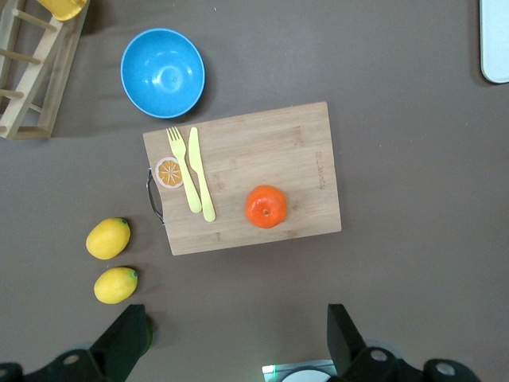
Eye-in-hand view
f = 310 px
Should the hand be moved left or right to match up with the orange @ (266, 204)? Right.
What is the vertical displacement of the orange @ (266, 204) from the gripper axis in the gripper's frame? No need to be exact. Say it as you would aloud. Up by fifteen millimetres.
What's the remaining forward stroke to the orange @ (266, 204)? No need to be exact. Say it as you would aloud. Three hundred forty-five millimetres.
